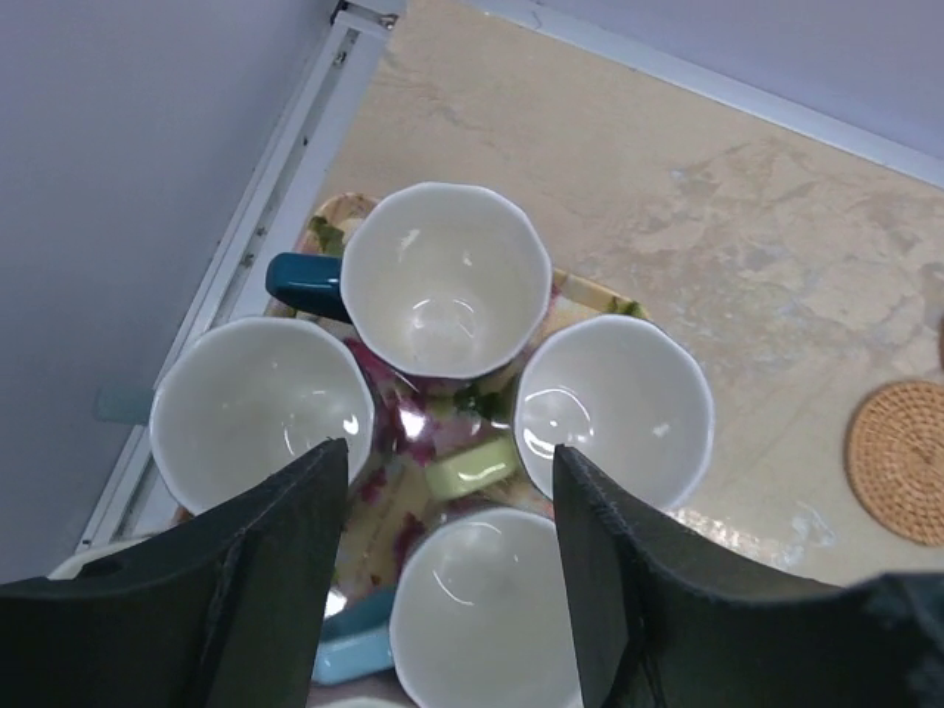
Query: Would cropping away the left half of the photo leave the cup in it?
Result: no
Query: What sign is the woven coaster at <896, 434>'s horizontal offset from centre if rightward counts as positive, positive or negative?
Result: positive
